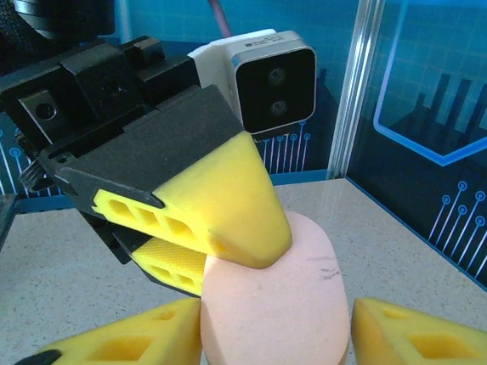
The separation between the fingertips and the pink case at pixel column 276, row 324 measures 1.0 centimetres.
